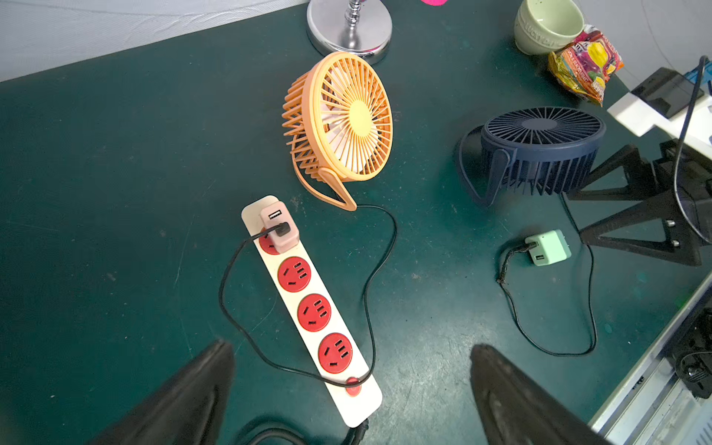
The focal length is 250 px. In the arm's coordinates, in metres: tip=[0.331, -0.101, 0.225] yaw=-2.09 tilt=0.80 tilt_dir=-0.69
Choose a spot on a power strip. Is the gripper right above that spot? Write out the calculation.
Power strip: pixel (327, 337)
Going straight down, the gripper lands at: (323, 323)
Error right in the picture ≈ 0.004 m
Error up in the picture ≈ -0.014 m
Picture right, in the arm's axes = (cos(yaw), sin(yaw)) = (cos(-2.09), sin(-2.09)) = (-0.496, -0.868)
Picture up, in the arm's axes = (-sin(yaw), cos(yaw)) = (0.868, -0.496)
Move = error right * picture right + error up * picture up = 0.004 * (-0.496, -0.868) + (-0.014) * (0.868, -0.496) = (-0.014, 0.003) m
Target = tip + move = (0.331, -0.101) + (-0.014, 0.003) = (0.317, -0.098) m
Length of the move = sqrt((-0.014)^2 + 0.003^2) = 0.014 m
Lined up (within 0.02 m)? 0.014 < 0.02, so yes
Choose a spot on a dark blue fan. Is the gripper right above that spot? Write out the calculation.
Dark blue fan: pixel (540, 144)
Going straight down, the gripper lands at: (323, 323)
Error right in the picture ≈ 0.239 m
Error up in the picture ≈ 0.180 m
Picture right, in the arm's axes = (cos(yaw), sin(yaw)) = (cos(-2.09), sin(-2.09)) = (-0.496, -0.868)
Picture up, in the arm's axes = (-sin(yaw), cos(yaw)) = (0.868, -0.496)
Move = error right * picture right + error up * picture up = 0.239 * (-0.496, -0.868) + 0.180 * (0.868, -0.496) = (0.038, -0.297) m
Target = tip + move = (0.331, -0.101) + (0.038, -0.297) = (0.369, -0.398) m
Length of the move = sqrt(0.038^2 + (-0.297)^2) = 0.299 m
Lined up (within 0.02 m)? 0.299 >= 0.02, so no
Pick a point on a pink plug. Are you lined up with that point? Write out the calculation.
Pink plug: pixel (275, 215)
Going straight down, the gripper lands at: (323, 323)
Error right in the picture ≈ -0.052 m
Error up in the picture ≈ 0.095 m
Picture right, in the arm's axes = (cos(yaw), sin(yaw)) = (cos(-2.09), sin(-2.09)) = (-0.496, -0.868)
Picture up, in the arm's axes = (-sin(yaw), cos(yaw)) = (0.868, -0.496)
Move = error right * picture right + error up * picture up = -0.052 * (-0.496, -0.868) + 0.095 * (0.868, -0.496) = (0.108, -0.002) m
Target = tip + move = (0.331, -0.101) + (0.108, -0.002) = (0.439, -0.103) m
Length of the move = sqrt(0.108^2 + (-0.002)^2) = 0.108 m
Lined up (within 0.02 m)? 0.108 >= 0.02, so no
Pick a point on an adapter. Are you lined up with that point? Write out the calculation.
Adapter: pixel (552, 251)
Going straight down, the gripper lands at: (323, 323)
Error right in the picture ≈ 0.310 m
Error up in the picture ≈ 0.080 m
Picture right, in the arm's axes = (cos(yaw), sin(yaw)) = (cos(-2.09), sin(-2.09)) = (-0.496, -0.868)
Picture up, in the arm's axes = (-sin(yaw), cos(yaw)) = (0.868, -0.496)
Move = error right * picture right + error up * picture up = 0.310 * (-0.496, -0.868) + 0.080 * (0.868, -0.496) = (-0.084, -0.309) m
Target = tip + move = (0.331, -0.101) + (-0.084, -0.309) = (0.247, -0.410) m
Length of the move = sqrt((-0.084)^2 + (-0.309)^2) = 0.320 m
Lined up (within 0.02 m)? 0.320 >= 0.02, so no
